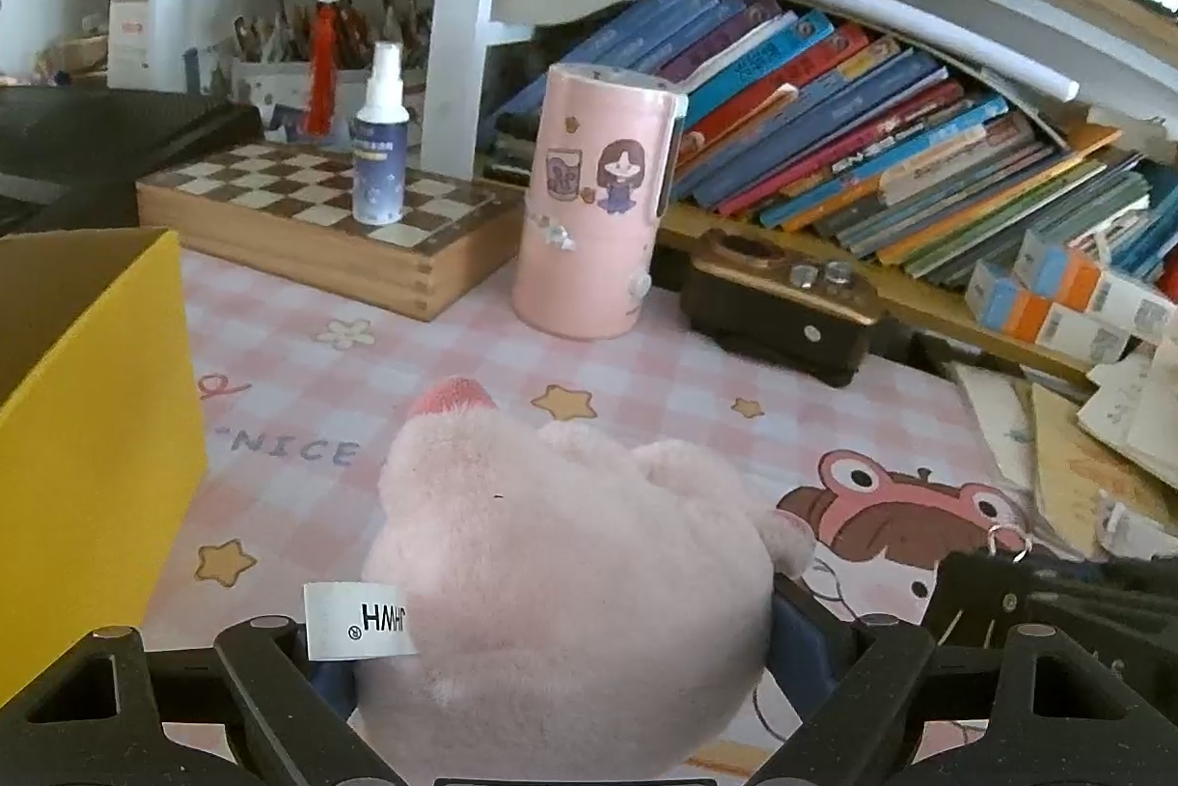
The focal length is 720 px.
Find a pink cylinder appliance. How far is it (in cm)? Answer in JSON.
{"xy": [595, 200], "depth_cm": 39.8}
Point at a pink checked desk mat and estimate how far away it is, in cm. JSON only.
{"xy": [383, 383], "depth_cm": 37.8}
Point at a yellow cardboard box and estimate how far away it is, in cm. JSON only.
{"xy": [45, 441], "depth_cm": 16.1}
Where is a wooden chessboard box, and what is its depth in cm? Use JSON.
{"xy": [325, 229], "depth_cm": 42.8}
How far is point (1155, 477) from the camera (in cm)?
41.3
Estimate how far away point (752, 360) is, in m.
0.467
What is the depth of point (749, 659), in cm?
11.9
